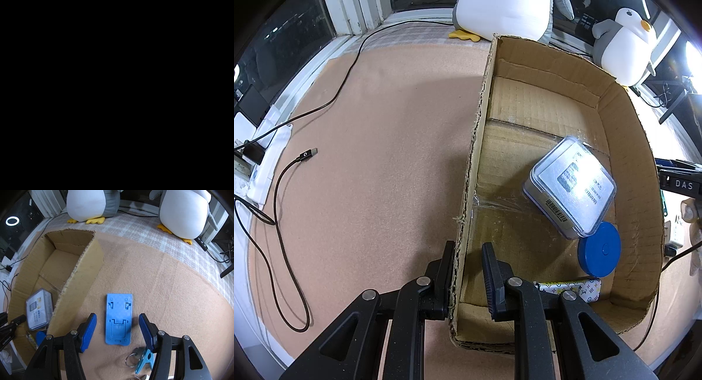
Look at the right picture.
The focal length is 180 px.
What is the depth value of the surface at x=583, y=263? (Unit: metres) 0.119 m
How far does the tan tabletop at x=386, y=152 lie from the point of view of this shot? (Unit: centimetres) 15.4 cm
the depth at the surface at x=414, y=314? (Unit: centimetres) 5.7 cm
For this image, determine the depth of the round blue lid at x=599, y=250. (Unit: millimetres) 118 mm
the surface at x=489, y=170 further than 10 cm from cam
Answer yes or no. Yes
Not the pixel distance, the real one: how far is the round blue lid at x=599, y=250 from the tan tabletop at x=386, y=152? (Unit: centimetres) 21.2 cm
